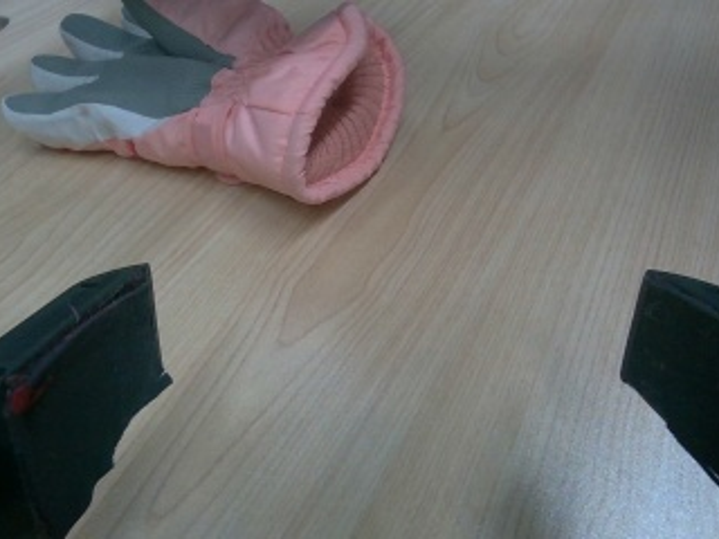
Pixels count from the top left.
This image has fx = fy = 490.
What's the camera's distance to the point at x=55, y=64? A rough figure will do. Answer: 10 in
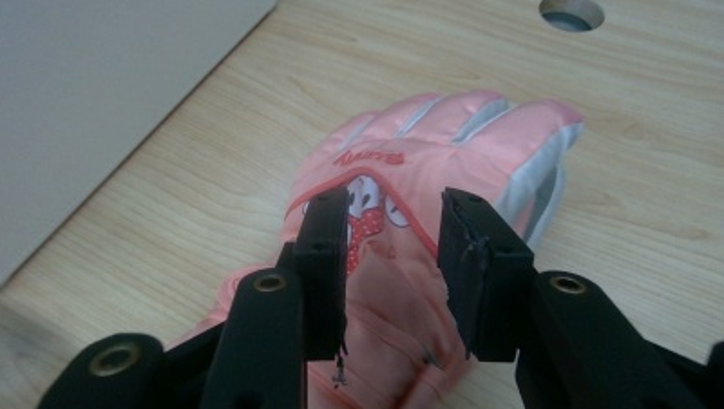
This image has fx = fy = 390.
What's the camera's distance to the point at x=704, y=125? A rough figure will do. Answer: 10 in
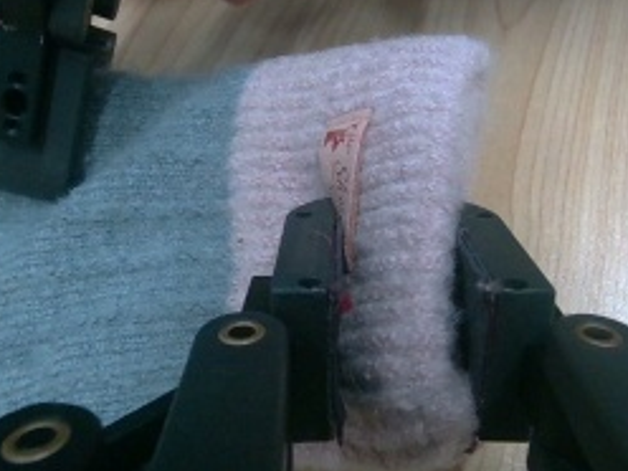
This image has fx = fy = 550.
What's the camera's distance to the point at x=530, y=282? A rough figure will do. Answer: 3 in
